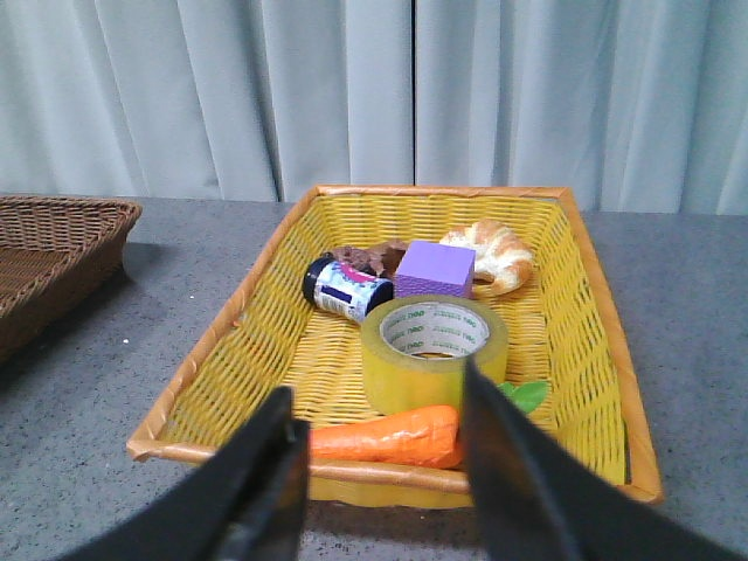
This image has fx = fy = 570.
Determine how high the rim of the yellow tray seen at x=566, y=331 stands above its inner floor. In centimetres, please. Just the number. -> 7.5
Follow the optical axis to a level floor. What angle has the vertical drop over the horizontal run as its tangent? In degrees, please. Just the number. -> 30
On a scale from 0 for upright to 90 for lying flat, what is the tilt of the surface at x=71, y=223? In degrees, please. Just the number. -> 17
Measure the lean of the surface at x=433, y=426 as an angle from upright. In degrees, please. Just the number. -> 87
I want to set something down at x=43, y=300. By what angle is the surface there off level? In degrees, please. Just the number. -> 60
